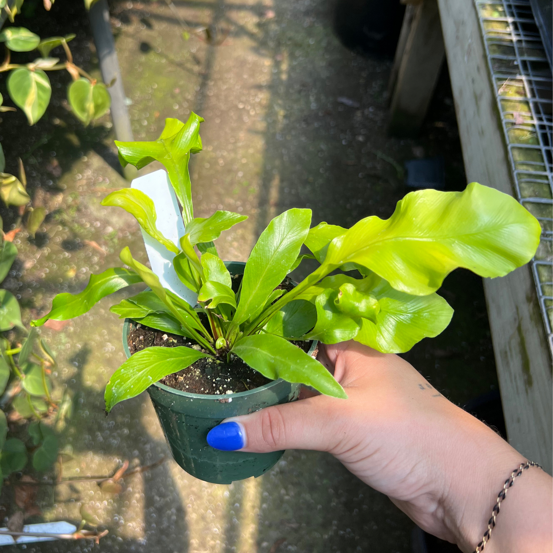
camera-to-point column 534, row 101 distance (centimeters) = 47.5
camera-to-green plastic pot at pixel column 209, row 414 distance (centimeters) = 36.4
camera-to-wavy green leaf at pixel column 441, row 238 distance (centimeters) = 31.0
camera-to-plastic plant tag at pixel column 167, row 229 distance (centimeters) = 37.3
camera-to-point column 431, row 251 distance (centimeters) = 31.0
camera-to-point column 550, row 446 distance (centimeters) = 35.6
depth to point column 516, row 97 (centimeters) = 47.1
